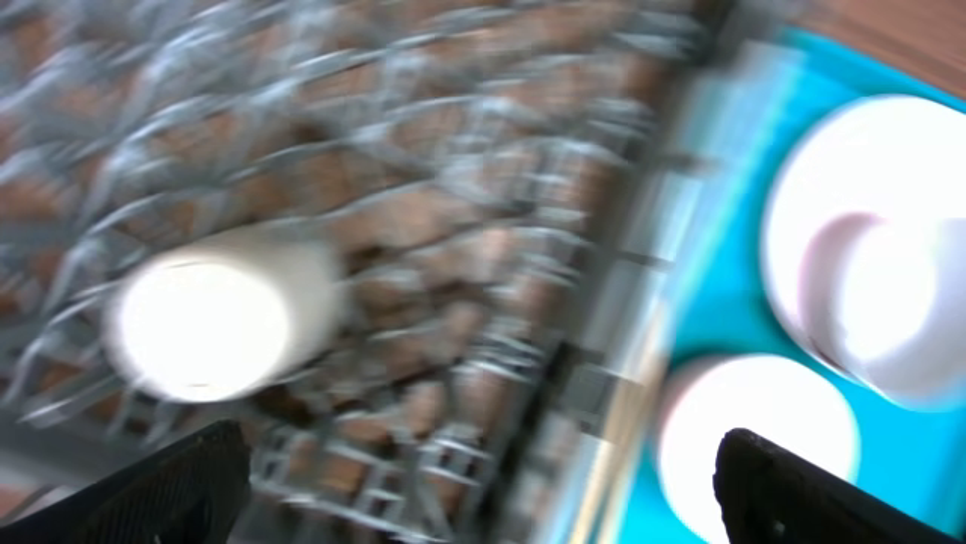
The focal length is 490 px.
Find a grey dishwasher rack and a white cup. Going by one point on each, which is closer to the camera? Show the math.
Grey dishwasher rack: pixel (455, 182), depth: about 28.4 cm
White cup: pixel (204, 312), depth: about 17.1 cm
Compare the depths: 17.1 < 28.4
Answer: white cup
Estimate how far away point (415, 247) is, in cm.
29.4
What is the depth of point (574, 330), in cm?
26.9
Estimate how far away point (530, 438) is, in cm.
26.7
